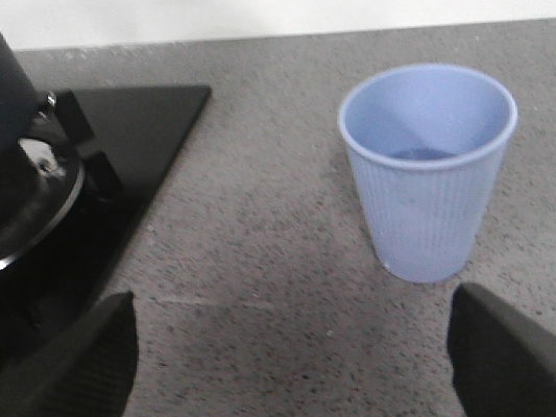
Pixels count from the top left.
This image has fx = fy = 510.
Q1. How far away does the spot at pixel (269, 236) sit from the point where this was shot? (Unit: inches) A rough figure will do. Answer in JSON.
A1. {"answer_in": 14}

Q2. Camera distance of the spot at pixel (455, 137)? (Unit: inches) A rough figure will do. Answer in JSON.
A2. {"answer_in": 11}

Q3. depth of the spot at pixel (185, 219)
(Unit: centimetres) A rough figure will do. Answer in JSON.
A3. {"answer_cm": 37}

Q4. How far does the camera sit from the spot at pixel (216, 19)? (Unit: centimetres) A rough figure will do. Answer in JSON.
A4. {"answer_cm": 54}

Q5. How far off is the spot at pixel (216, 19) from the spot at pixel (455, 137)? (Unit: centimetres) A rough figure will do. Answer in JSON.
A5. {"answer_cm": 35}

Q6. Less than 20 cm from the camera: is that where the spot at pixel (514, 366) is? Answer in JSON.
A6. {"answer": true}

